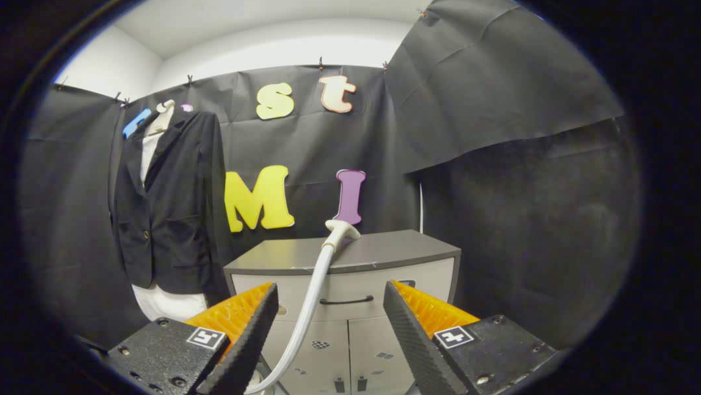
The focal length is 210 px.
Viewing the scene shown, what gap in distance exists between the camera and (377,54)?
1.049 m

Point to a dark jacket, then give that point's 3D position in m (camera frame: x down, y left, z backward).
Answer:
(167, 206), at (0.024, 0.491, -0.409)

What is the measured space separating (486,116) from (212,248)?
33.96 inches

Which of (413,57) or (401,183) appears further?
(401,183)

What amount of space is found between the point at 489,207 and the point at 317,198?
728 mm

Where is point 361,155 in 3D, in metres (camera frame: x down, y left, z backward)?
(-0.239, -0.057, -1.032)

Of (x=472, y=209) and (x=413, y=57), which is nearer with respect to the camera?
(x=472, y=209)

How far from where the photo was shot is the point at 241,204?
0.863 m

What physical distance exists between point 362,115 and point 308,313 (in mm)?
1029

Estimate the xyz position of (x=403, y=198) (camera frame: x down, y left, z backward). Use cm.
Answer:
(0.3, -26.5, -103.2)

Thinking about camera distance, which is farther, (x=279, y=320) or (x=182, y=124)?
(x=182, y=124)

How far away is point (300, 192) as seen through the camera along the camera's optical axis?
953 millimetres

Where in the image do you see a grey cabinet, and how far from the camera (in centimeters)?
(344, 318), 41.1 centimeters

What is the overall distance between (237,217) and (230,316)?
907 mm

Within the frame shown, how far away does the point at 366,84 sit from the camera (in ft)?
3.418

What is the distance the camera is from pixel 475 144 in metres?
0.531

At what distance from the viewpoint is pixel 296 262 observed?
0.444m

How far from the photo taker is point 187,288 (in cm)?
37.9

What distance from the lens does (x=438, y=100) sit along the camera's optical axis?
0.654m

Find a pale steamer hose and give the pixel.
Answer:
[309,311]
